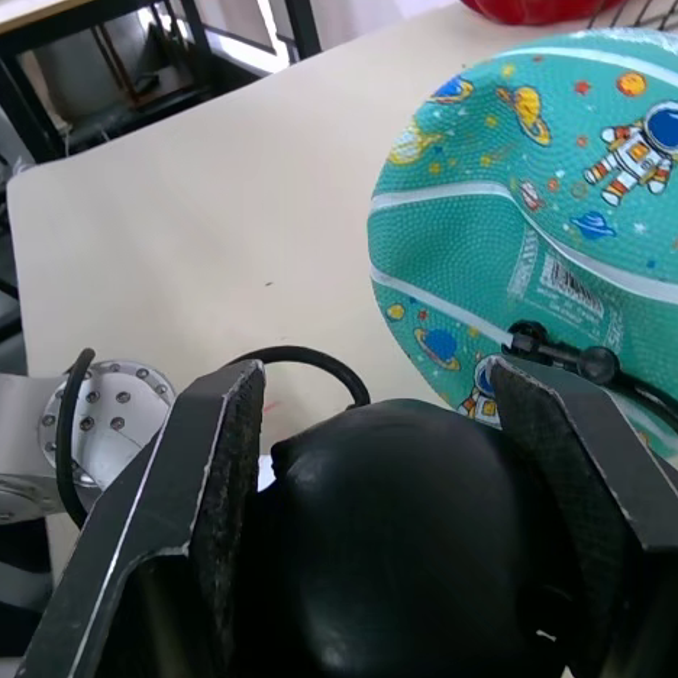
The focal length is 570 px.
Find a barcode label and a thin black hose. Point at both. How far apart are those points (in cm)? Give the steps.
Barcode label: at (558, 280), depth ≈ 22.1 cm
Thin black hose: at (71, 509), depth ≈ 22.4 cm
Offset in the image plane ≈ 21.2 cm
Depth offset = 22.4 − 22.1 = 0.3 cm
Straight-line distance = √(offset in the image plane² + depth offset²) = √(21.2² + 0.3²) = 21.2 cm
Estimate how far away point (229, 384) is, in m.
0.084
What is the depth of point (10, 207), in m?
0.634
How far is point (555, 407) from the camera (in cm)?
7.3
